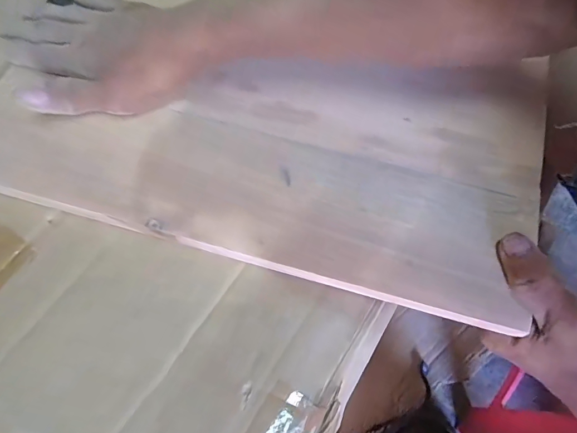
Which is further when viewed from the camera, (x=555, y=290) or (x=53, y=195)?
(x=53, y=195)

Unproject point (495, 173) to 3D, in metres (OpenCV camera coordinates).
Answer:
(0.137, -0.028, 0.240)

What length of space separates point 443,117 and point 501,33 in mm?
72

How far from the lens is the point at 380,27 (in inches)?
8.48

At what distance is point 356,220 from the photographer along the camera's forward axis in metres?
0.236

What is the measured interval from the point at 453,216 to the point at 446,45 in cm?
9.9

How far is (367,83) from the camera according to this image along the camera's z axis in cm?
27.7

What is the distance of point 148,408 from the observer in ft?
0.708

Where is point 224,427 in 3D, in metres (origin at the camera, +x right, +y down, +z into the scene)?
(-0.032, 0.112, 0.210)

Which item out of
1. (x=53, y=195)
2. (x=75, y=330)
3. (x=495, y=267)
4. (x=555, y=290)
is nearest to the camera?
(x=555, y=290)

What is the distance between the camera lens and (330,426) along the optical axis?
21.1 cm

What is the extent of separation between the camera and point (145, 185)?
0.853ft

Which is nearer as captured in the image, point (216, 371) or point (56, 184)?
point (216, 371)

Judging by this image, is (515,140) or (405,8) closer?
(405,8)

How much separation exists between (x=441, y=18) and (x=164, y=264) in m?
0.216

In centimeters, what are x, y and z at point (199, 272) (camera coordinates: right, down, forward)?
(-5.3, 3.5, 24.9)

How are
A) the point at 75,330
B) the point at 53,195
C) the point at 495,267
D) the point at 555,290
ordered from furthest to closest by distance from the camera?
1. the point at 53,195
2. the point at 75,330
3. the point at 495,267
4. the point at 555,290

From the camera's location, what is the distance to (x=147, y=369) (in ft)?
0.739

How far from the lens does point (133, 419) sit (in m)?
0.213

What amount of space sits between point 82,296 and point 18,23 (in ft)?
0.712

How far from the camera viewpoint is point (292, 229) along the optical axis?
0.237m

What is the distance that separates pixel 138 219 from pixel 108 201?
2.4 cm
